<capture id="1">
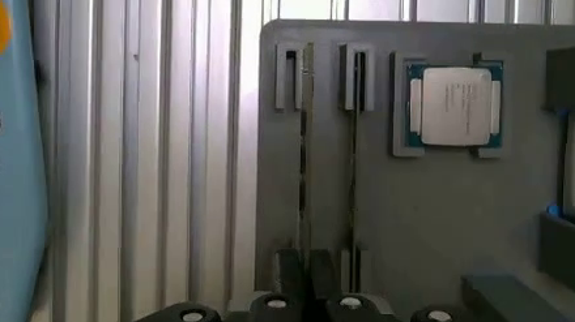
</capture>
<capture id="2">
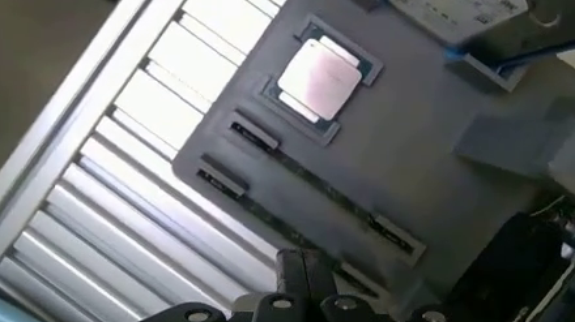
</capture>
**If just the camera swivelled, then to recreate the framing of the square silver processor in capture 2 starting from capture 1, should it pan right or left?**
Right.

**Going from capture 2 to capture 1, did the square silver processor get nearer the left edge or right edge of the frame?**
Right edge.

